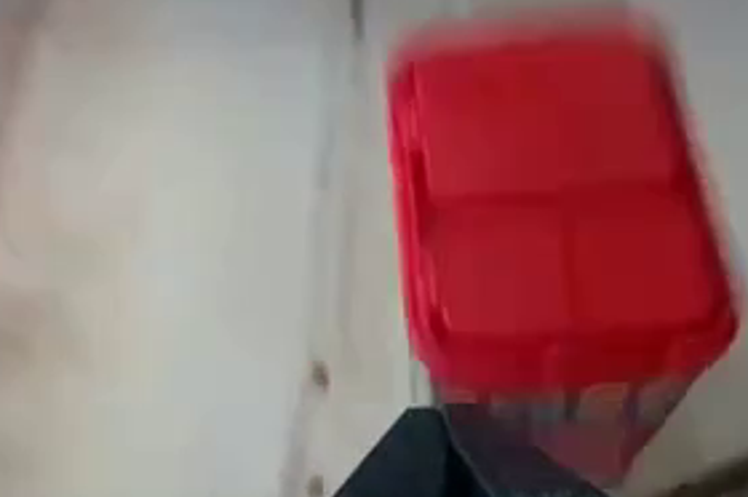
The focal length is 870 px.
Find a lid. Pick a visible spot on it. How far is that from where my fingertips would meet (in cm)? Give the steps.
Where the fingertips would meet: pixel (430, 444), depth ≈ 11.0 cm
Lid: pixel (567, 284), depth ≈ 12.3 cm
Forward = object depth − fingertip depth = 12.3 − 11.0 = 1.3 cm
Right of the fingertips ≈ 2.1 cm
Down from the fingertips ≈ -2.0 cm
Total distance = √(forward² + right² + down²) = √(1.3² + 2.1² + (-2.0)²) = 3.2 cm
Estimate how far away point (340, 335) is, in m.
0.210
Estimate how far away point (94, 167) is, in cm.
24.0
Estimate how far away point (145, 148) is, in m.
0.241
